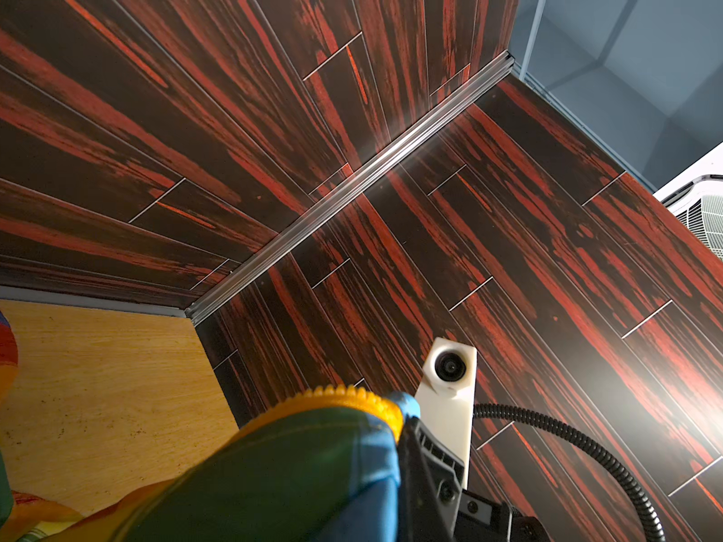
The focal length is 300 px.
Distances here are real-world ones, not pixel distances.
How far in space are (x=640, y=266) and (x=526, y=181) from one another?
0.262 meters

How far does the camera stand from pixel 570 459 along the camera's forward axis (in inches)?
19.99

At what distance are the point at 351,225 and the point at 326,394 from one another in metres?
0.654

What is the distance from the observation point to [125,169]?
17.04 inches

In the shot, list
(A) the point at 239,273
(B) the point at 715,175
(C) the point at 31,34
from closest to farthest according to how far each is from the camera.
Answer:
(C) the point at 31,34 < (A) the point at 239,273 < (B) the point at 715,175

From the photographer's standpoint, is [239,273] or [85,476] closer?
[85,476]

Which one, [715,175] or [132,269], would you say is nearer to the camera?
[132,269]

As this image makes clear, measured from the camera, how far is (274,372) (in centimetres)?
70.3

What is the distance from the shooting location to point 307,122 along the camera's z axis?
0.532m

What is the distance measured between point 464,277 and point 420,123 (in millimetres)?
351

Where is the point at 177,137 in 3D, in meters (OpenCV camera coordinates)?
(-0.244, -0.167, 0.435)

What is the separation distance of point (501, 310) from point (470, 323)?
0.065 m

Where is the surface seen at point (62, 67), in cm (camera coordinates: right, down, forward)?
(-28.6, -18.3, 32.6)

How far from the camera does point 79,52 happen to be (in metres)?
0.324

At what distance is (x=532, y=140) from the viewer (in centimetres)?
64.2

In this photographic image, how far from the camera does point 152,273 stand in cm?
61.6

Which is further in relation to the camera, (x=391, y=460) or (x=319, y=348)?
(x=319, y=348)

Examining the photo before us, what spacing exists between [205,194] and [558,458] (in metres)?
0.752

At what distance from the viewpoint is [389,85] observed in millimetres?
566

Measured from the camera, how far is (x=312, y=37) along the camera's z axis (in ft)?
1.394

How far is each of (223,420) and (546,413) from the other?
618 mm

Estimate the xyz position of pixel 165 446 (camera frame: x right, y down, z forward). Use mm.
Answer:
(-301, 254, 498)

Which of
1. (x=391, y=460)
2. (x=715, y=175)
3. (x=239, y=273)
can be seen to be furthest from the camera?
(x=715, y=175)
